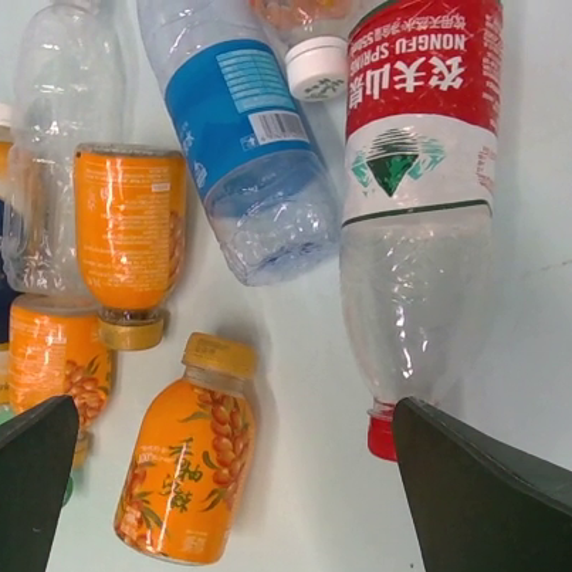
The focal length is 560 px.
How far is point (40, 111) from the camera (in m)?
0.34
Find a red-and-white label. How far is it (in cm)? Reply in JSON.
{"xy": [425, 57], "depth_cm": 20.8}
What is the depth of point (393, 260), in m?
0.22
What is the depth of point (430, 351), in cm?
22.9
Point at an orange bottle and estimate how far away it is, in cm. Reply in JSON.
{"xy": [198, 432], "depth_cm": 28.7}
